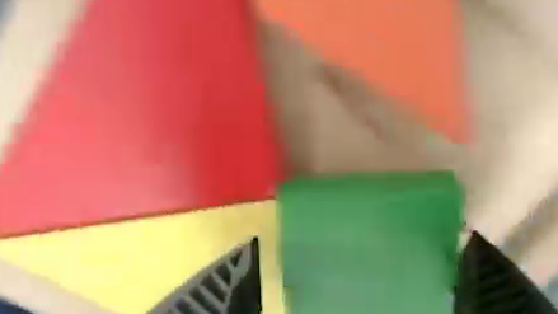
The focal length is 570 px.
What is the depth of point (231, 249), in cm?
12.1
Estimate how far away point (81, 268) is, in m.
0.130
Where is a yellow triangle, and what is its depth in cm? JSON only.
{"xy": [125, 266], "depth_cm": 13.0}
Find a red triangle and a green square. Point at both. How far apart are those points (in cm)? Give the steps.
Red triangle: at (148, 123), depth ≈ 11.2 cm
Green square: at (367, 238), depth ≈ 11.9 cm
Difference in the image plane ≈ 4.9 cm
Depth difference = 11.9 - 11.2 = 0.7 cm
Straight-line distance = sqrt(difference in the image plane^2 + depth difference^2) = sqrt(4.9^2 + 0.7^2) = 4.9 cm
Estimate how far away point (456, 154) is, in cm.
12.2
